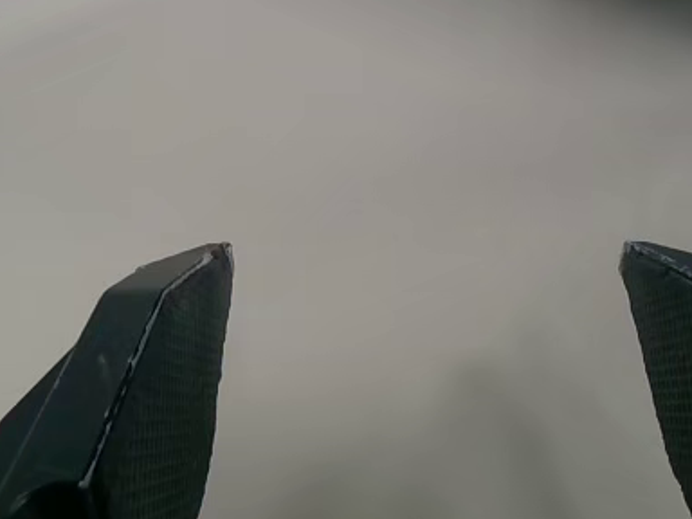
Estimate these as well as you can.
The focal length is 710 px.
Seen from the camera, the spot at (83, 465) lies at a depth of 60 mm.
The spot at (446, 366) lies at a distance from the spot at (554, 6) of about 158 mm.
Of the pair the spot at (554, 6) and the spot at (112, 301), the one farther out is the spot at (554, 6).
